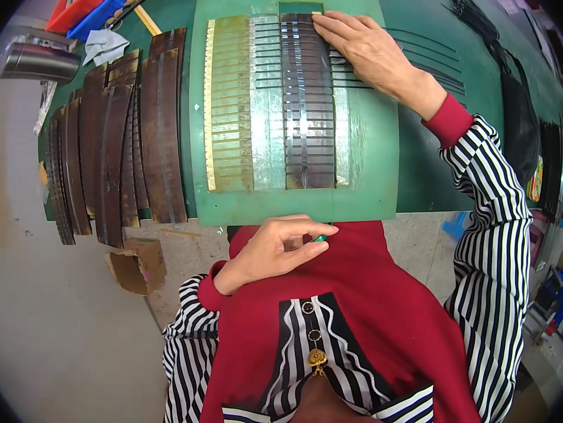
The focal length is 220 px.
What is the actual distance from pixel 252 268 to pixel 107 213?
261mm

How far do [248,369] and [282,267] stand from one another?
0.406ft

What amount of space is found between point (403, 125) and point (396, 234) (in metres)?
0.996

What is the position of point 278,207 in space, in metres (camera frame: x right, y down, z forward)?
(-0.005, -0.006, 0.302)

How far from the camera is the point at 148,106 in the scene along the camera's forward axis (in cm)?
25.0

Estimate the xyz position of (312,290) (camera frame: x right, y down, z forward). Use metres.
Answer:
(0.032, 0.080, 0.208)

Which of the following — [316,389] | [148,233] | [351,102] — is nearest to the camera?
[316,389]

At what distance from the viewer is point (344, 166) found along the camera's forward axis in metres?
0.284

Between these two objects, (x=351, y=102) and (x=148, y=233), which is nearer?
(x=351, y=102)

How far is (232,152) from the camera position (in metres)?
0.274

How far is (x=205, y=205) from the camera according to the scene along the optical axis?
0.296 meters

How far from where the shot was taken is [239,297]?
24.1cm

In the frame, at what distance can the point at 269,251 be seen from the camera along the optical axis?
251 mm

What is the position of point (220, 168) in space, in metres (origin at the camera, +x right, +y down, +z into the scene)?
(-0.082, -0.058, 0.280)

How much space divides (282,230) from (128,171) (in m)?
0.247

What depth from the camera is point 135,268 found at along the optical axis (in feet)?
2.919

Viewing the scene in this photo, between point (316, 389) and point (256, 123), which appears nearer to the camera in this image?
point (316, 389)

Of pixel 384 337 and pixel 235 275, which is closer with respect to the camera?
pixel 384 337

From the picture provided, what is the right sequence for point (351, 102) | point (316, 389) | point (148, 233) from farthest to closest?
point (148, 233), point (351, 102), point (316, 389)

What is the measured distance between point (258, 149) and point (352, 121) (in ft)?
0.437

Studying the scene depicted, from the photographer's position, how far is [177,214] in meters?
0.295

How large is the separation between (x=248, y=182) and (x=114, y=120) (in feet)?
0.774

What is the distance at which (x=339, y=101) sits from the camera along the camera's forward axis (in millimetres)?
258
